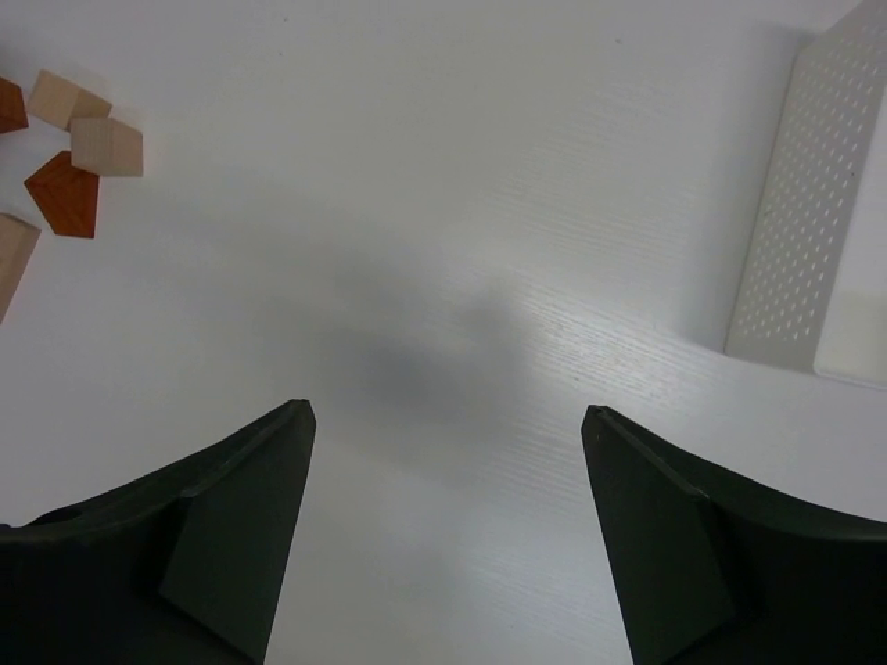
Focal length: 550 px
Q: If only the left half of the picture were kept, would the white perforated tray at <808, 315> be cropped out?
A: yes
Q: Would lifting the pale block at <106, 146> straight up in the picture leave it on the left side of the image?
A: yes
Q: From the wrist camera's view, which side of the reddish-brown wedge block at <63, 190> faces toward the gripper: left or right?
A: right
Q: In the camera view, which side of the pale block at <106, 146>, right or left, faces toward the gripper?
A: right
